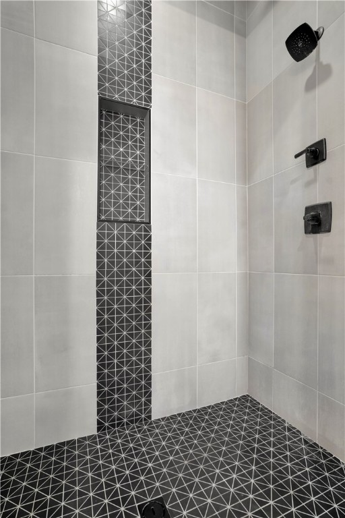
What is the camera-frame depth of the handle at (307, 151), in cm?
121.5
